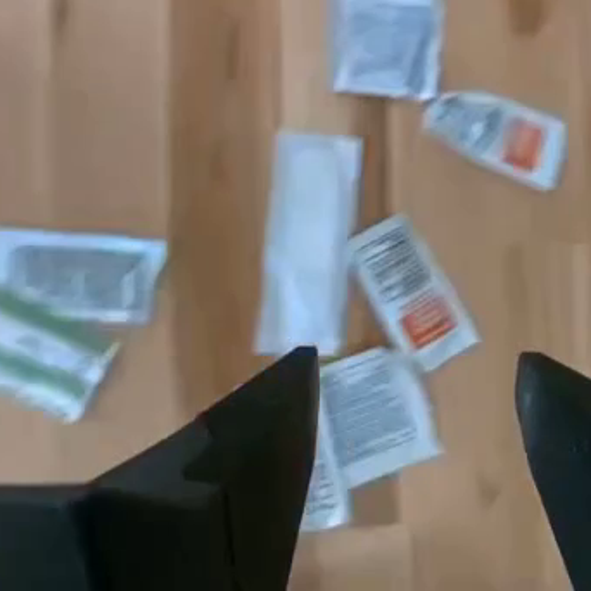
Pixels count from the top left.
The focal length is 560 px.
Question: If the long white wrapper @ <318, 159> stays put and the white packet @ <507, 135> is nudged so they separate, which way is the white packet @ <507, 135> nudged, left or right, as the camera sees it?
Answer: right

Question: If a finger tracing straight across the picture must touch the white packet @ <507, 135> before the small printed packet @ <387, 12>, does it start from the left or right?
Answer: right

